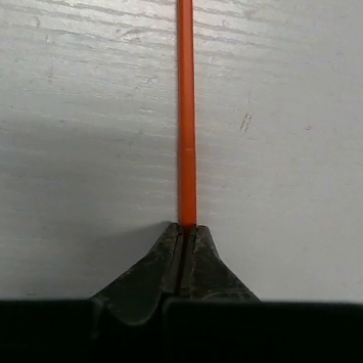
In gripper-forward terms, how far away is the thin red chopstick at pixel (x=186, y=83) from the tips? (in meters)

0.032

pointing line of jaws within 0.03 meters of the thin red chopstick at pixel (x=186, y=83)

no

